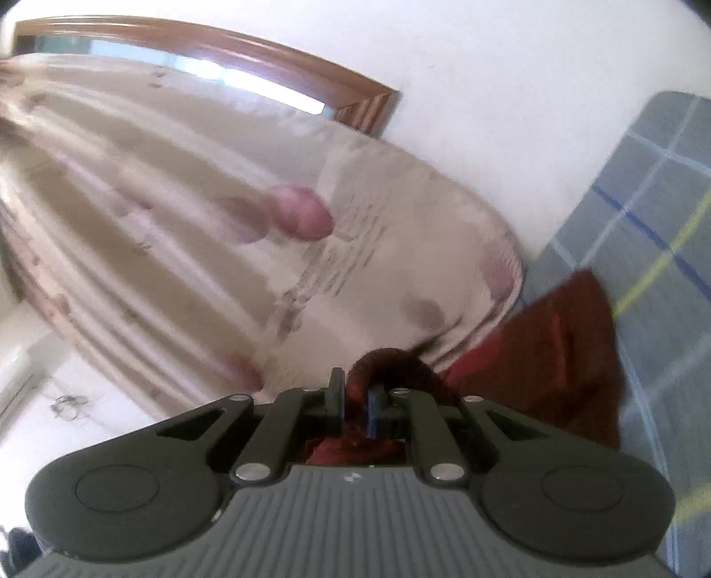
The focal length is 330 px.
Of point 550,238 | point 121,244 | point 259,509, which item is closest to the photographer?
point 259,509

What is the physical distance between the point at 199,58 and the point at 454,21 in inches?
15.40

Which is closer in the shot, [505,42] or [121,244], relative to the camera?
[505,42]

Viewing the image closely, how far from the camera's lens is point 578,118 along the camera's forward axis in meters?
0.307

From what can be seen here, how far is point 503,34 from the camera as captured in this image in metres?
0.277

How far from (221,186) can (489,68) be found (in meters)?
0.449

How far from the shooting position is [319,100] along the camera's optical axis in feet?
1.313

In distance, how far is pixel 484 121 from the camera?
360mm

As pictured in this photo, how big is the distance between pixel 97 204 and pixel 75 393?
1.527 meters

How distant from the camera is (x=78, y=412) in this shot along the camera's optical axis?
4.544 ft

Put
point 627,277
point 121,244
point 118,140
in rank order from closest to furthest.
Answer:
1. point 627,277
2. point 118,140
3. point 121,244

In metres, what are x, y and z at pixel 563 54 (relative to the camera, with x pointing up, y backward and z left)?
(0.300, -0.262, -0.259)

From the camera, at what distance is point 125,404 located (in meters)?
1.530

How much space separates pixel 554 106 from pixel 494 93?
0.081m

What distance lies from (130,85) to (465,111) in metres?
0.610

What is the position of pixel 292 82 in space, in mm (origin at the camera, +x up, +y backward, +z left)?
(303, -392, 86)

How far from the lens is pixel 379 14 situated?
30.6cm

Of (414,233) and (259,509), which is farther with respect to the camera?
(414,233)

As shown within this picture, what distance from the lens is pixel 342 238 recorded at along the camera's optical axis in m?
0.523

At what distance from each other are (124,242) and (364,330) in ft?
2.154

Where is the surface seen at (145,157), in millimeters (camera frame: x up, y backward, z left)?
(269, -504, 400)

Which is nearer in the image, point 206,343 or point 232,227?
point 232,227

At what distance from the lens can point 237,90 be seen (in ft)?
1.362
